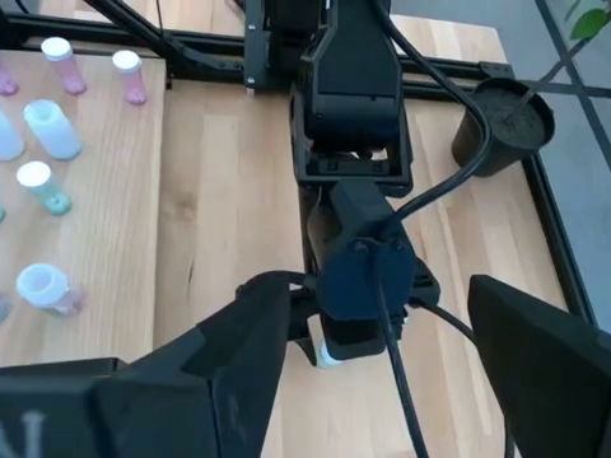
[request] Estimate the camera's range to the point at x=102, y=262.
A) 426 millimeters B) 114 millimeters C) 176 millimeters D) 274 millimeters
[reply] A
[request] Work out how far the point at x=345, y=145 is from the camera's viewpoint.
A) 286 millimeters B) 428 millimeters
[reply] A
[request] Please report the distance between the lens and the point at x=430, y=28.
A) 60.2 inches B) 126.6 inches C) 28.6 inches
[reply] C
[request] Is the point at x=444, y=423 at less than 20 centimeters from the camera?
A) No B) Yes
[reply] A
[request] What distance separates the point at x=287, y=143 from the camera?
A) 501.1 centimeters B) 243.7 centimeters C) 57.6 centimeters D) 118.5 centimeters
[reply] C
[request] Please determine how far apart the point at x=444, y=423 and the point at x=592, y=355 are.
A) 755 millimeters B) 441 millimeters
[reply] B
